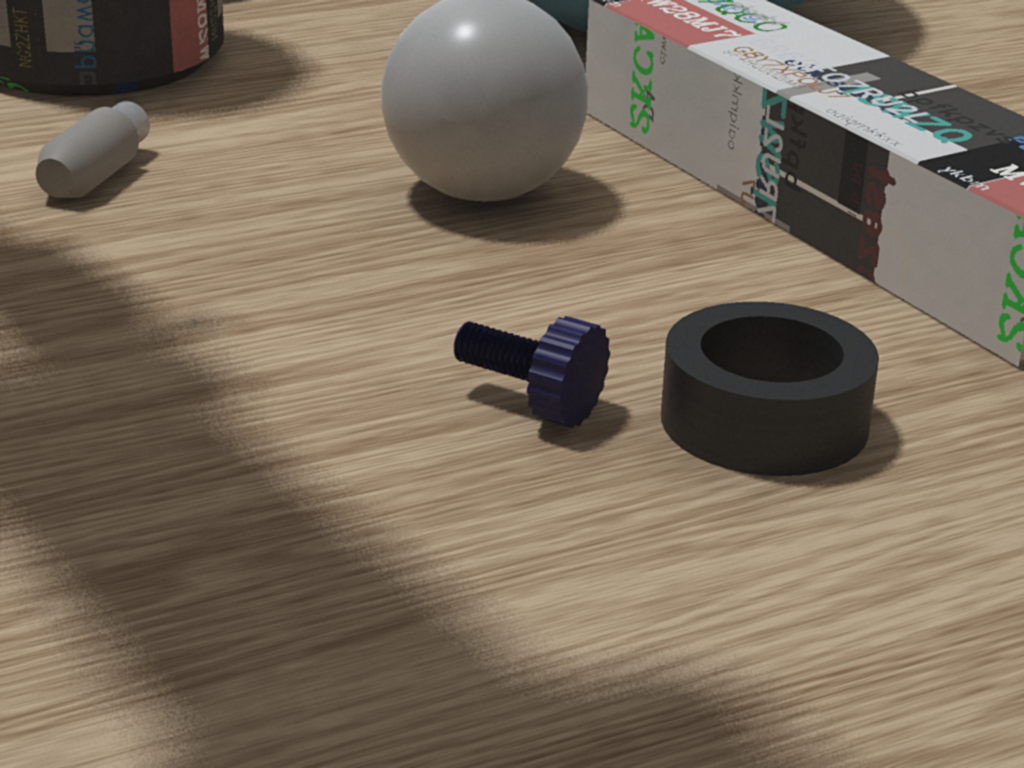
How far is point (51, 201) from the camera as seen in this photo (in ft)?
1.739

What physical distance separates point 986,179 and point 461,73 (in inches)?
5.49

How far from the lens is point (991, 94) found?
2.058 feet

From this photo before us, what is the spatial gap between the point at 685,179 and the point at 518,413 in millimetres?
150

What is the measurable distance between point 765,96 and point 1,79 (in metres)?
0.250

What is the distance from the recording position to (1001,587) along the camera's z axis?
0.374 metres

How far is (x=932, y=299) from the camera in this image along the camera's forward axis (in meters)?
0.477

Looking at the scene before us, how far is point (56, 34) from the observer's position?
1.929 ft

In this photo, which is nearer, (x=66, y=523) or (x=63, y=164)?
(x=66, y=523)

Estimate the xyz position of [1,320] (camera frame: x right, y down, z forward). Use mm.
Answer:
(-126, -16, 465)

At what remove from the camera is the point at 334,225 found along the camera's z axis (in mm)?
520

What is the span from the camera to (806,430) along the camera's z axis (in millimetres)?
405

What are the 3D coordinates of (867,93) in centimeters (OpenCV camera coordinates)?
(9.7, -7.9, 51.3)

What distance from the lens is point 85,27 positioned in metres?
0.587

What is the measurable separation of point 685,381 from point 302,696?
11.9cm

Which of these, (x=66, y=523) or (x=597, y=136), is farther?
(x=597, y=136)

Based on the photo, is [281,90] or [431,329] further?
[281,90]
